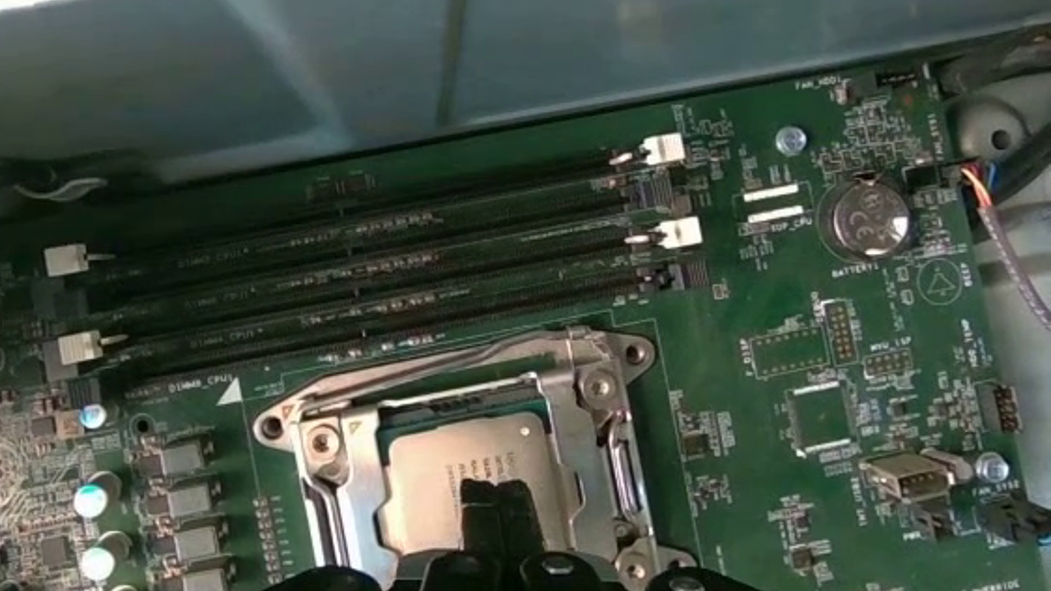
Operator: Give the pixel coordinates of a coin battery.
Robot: 878,216
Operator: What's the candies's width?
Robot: No candies in view.
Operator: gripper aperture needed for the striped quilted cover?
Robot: No striped quilted cover in this image.
